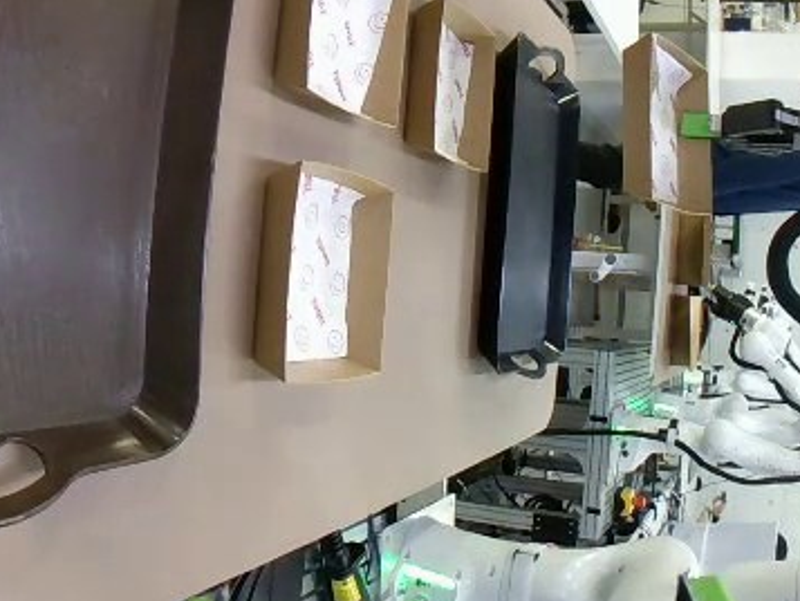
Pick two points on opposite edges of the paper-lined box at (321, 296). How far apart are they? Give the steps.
Real size ≈ 15.7 cm
Endpoints: (314, 381), (332, 167)
Size in pixels = √((332 − 314)² + (381 − 167)²) = 215 px
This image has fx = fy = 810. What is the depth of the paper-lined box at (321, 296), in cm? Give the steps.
Depth = focal length × real size / size in pixels = 810 × 15.7 / 215 = 59.1 cm
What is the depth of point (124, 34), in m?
0.38
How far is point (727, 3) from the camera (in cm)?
411.9
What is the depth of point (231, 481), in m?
0.51
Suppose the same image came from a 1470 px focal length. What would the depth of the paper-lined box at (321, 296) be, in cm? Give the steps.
Depth = focal length × real size / size in pixels = 1470 × 15.7 / 215 = 107.3 cm
